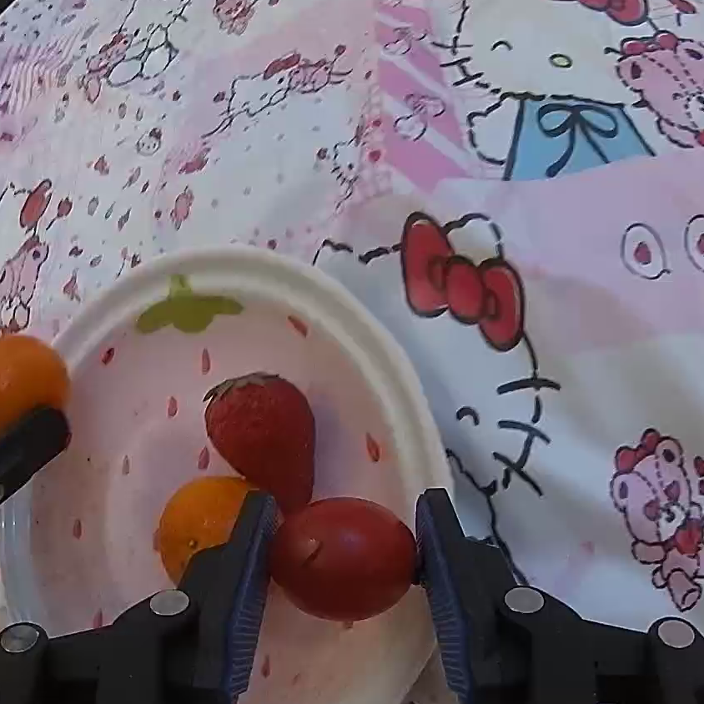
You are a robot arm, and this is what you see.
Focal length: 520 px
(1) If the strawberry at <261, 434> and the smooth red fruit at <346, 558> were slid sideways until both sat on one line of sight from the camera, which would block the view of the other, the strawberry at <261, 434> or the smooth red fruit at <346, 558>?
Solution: the smooth red fruit
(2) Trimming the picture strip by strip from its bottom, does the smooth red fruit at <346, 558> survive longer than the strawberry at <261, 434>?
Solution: no
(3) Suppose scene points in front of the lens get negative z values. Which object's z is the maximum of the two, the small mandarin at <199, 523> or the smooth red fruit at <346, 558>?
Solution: the smooth red fruit
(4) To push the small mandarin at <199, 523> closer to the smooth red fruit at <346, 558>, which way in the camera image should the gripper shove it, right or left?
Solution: right
